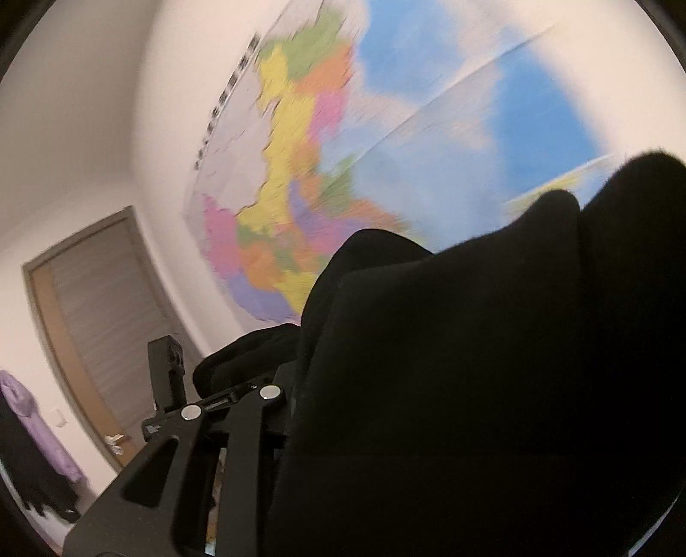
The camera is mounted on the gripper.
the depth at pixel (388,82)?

Maybe 9.3 in.

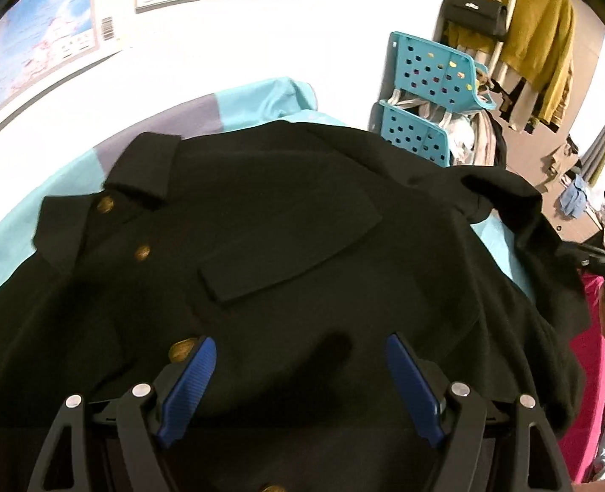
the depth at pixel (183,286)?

Maybe 5.6 in.

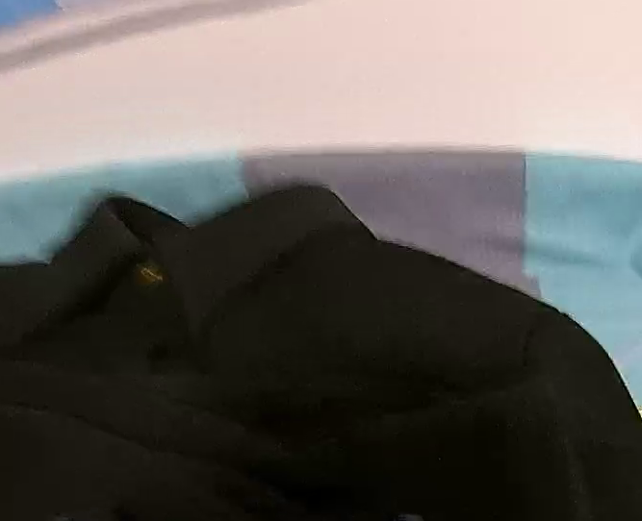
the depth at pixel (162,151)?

Maybe 14.7 in.

